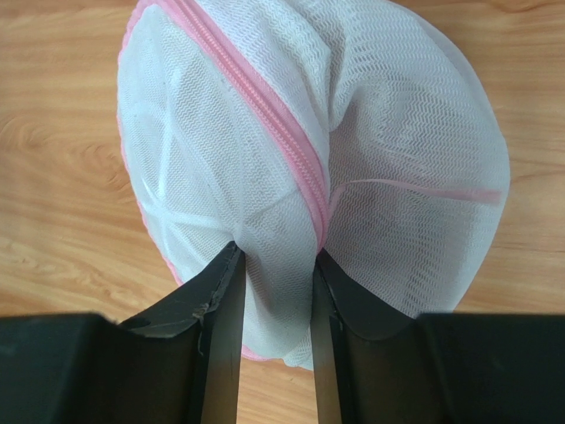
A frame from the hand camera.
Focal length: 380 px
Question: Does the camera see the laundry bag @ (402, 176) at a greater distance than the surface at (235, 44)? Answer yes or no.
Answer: yes

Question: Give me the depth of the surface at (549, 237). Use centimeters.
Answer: approx. 15.9 cm

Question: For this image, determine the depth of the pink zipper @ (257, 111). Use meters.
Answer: approx. 0.115 m

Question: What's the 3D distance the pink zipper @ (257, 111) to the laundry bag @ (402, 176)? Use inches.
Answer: approx. 2.2 in

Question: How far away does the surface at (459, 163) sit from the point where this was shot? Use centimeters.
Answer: approx. 12.9 cm

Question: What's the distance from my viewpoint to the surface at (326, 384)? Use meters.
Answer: approx. 0.090 m

